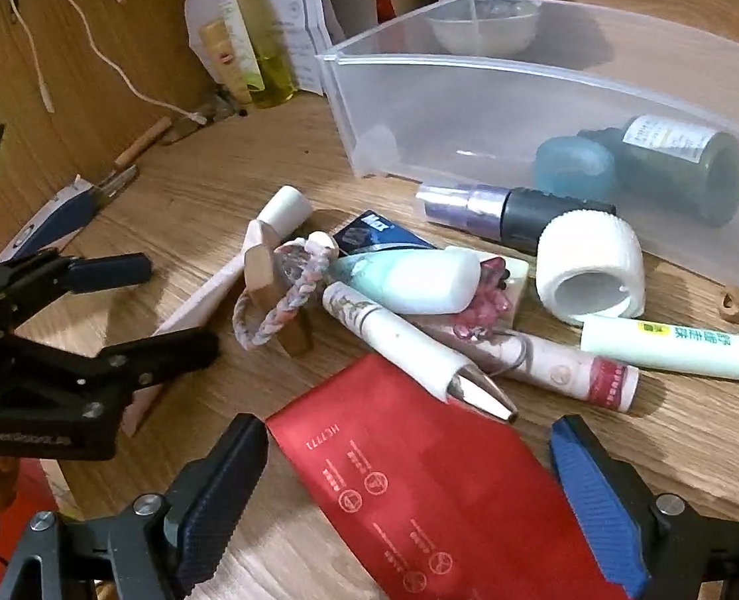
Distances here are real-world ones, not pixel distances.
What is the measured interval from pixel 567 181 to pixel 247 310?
13.9 cm

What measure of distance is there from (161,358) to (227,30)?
326mm

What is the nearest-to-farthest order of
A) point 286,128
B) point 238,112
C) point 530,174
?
point 530,174
point 286,128
point 238,112

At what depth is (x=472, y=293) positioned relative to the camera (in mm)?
122

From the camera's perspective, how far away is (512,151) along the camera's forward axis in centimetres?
15.8

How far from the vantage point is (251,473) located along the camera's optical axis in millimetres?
100

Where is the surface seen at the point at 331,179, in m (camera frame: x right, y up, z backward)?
(-0.024, 0.073, -0.242)

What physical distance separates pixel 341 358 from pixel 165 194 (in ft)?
0.80

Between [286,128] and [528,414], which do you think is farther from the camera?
[286,128]

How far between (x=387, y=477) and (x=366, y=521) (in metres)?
0.01

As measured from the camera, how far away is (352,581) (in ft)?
0.33

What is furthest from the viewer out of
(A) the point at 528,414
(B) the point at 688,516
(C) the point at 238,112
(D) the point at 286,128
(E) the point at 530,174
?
(C) the point at 238,112

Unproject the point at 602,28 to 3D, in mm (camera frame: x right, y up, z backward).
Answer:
(148, 183, -195)

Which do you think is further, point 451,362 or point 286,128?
point 286,128

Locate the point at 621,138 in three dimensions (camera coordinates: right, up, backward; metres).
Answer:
(0.088, 0.059, -0.118)

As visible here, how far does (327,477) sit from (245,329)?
0.07 meters

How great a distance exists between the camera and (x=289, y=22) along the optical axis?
0.30 m

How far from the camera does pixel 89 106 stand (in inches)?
13.02

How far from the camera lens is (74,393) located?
0.11 m

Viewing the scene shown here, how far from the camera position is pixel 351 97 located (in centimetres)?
18.9

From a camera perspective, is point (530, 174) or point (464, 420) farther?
point (530, 174)

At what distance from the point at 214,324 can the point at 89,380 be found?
0.08 metres

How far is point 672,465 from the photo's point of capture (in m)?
0.09
